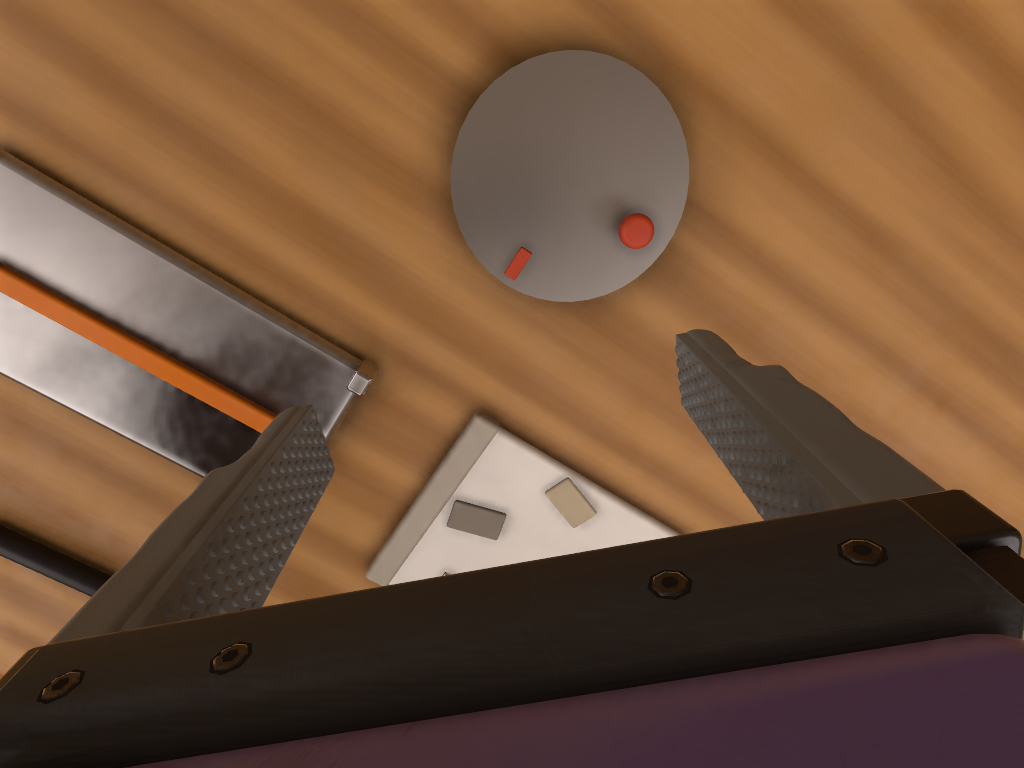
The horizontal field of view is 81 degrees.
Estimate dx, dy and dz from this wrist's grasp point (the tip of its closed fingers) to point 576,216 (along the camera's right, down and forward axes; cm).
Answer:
(4.3, -10.7, 17.5)

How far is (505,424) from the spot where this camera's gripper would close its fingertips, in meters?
0.247

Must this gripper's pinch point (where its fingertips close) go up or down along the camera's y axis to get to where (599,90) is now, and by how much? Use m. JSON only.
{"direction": "up", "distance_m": 0.170}

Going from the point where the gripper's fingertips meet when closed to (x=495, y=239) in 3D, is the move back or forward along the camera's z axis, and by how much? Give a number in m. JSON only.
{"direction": "forward", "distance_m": 0.179}

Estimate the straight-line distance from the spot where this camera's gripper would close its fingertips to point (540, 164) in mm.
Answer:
213

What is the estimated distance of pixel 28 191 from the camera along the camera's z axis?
0.362 meters

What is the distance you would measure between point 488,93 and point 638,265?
0.132 meters

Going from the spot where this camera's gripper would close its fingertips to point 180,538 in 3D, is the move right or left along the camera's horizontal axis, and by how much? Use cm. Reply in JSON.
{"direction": "left", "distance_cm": 6.2}

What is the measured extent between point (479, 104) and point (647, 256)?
0.132 meters

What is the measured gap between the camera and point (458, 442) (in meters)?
0.425

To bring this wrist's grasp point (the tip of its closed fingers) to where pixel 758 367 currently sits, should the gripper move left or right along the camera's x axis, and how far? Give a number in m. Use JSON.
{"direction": "right", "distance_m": 0.062}

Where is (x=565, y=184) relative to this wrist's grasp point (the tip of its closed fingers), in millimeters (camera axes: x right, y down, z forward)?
(36, -124, 169)

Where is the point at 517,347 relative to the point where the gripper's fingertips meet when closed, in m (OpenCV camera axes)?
(0.008, -0.031, 0.226)

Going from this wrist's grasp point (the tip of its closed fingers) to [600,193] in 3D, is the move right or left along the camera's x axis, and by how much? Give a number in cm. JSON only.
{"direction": "right", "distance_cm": 5.6}

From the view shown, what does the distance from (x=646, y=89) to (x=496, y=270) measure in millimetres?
132

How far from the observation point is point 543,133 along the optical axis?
13.55 inches

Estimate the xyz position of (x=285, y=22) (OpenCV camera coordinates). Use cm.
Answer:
(-12.9, -20.5, 34.3)

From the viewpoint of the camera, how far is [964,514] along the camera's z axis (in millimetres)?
80

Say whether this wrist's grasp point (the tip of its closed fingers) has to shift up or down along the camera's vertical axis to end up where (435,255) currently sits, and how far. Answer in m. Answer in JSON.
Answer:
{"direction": "up", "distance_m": 0.089}

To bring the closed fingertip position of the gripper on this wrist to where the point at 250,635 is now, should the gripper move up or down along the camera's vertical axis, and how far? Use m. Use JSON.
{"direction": "down", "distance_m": 0.024}
